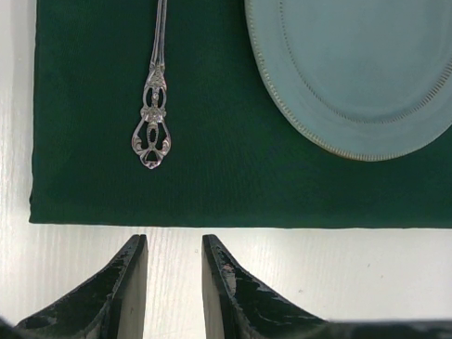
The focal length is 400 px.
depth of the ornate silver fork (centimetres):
25.3
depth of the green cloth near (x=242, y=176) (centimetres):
27.9
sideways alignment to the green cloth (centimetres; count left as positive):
-4.7
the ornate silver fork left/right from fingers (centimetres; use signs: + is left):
1.1
